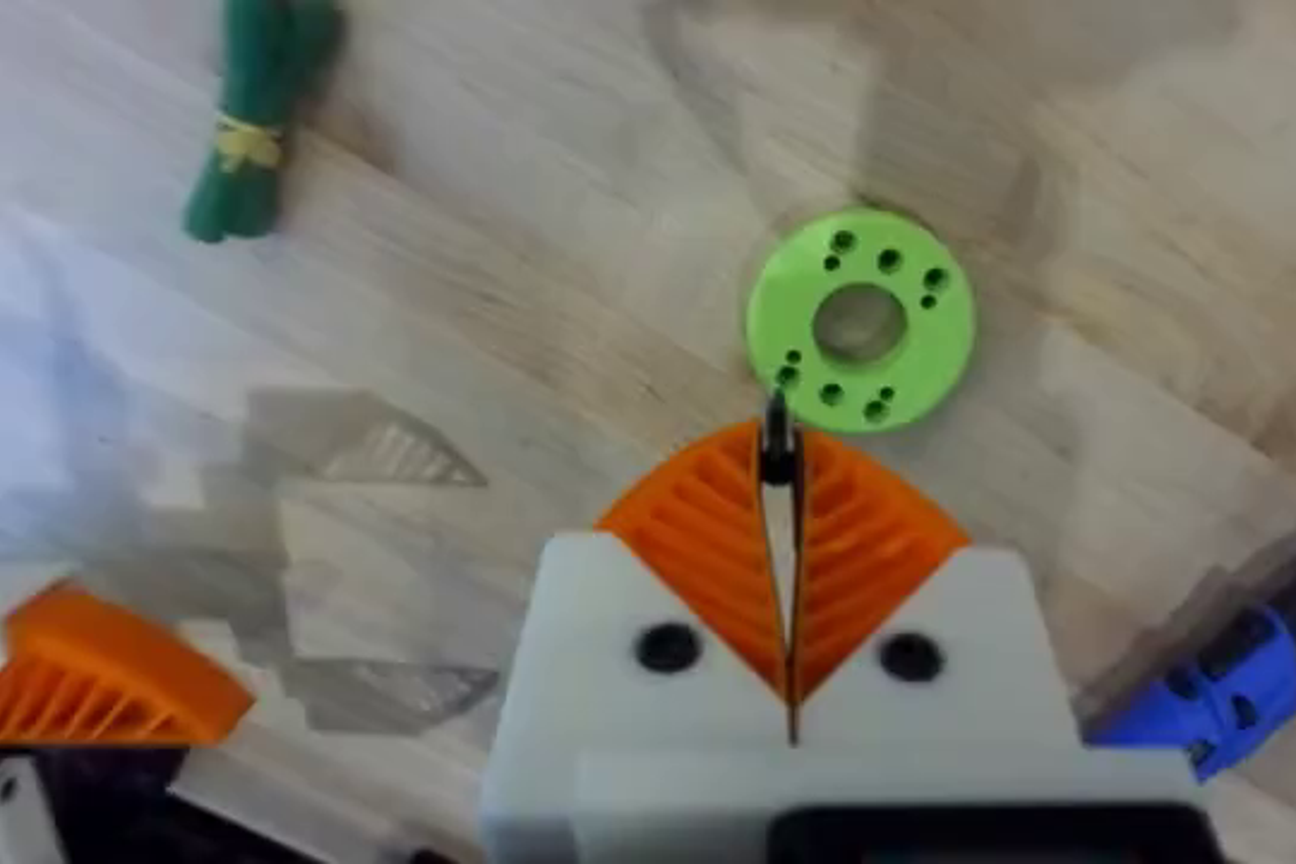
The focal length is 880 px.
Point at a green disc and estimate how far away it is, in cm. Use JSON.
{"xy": [858, 253], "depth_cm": 33.0}
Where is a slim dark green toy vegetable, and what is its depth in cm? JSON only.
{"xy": [224, 205], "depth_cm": 32.7}
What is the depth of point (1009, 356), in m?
0.36
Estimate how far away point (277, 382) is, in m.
0.38
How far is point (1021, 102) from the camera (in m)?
0.33
